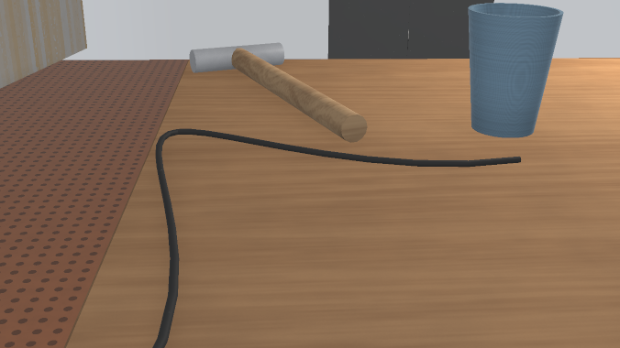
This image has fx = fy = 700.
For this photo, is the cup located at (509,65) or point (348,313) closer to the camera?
point (348,313)

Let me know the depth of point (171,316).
around 13.7 inches

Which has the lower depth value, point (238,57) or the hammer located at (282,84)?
the hammer located at (282,84)

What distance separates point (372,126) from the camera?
around 25.2 inches

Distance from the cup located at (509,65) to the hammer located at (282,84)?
around 8.9 inches

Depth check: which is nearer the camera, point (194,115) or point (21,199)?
point (194,115)

